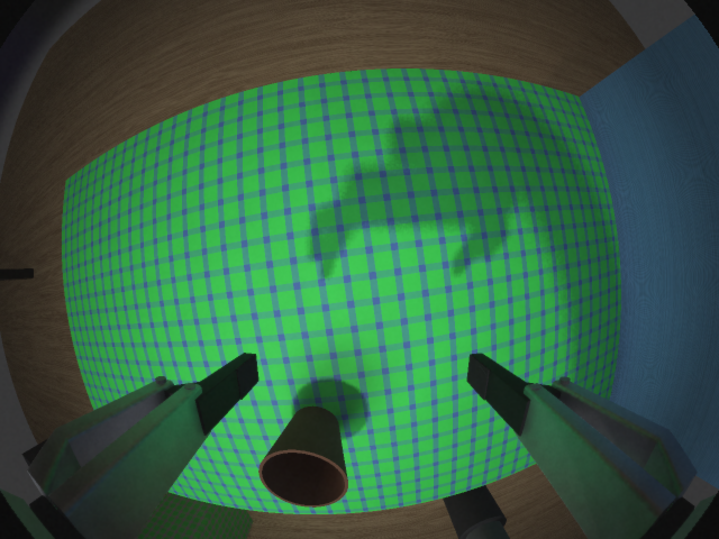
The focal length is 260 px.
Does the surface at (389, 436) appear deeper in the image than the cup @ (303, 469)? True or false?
true

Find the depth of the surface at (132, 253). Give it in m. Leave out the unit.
0.252

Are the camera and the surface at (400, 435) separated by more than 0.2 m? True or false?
true

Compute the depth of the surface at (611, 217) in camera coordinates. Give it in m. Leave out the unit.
0.268

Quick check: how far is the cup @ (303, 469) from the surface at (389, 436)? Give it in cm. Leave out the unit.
10.6

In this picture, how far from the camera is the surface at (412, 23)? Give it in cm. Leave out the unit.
94.0

